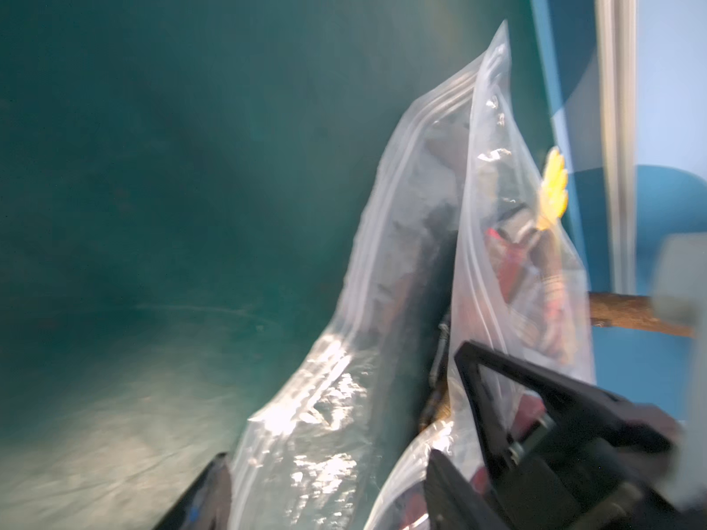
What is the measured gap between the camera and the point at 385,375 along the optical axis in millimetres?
223

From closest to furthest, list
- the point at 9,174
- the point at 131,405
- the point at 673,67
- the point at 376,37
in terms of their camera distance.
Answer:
the point at 9,174 < the point at 131,405 < the point at 376,37 < the point at 673,67

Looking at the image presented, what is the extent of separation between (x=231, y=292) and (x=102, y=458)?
0.08 meters

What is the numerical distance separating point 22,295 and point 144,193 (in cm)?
5.0

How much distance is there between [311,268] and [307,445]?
0.10 meters

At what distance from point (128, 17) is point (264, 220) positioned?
3.38 inches

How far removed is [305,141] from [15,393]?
15.2 centimetres

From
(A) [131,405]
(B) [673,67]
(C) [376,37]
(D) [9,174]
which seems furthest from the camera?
(B) [673,67]

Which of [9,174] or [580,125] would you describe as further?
[580,125]

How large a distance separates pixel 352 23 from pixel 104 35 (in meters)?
0.13

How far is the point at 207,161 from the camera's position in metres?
0.13

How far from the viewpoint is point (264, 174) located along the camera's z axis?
0.14 meters

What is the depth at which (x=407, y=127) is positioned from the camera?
21.6 centimetres

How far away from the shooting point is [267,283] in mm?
152

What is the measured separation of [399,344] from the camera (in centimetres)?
23.0

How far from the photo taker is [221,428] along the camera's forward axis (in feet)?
0.46

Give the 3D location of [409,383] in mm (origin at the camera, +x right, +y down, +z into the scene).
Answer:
(45, 92, 247)

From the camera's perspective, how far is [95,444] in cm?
10.6

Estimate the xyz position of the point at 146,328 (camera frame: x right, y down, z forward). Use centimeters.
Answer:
(-8.5, 2.5, 11.6)

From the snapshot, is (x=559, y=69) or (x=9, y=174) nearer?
(x=9, y=174)

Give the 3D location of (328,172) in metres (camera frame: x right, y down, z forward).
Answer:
(-0.015, -0.050, 0.172)

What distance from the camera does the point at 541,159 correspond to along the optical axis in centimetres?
43.3

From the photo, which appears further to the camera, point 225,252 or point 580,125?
point 580,125
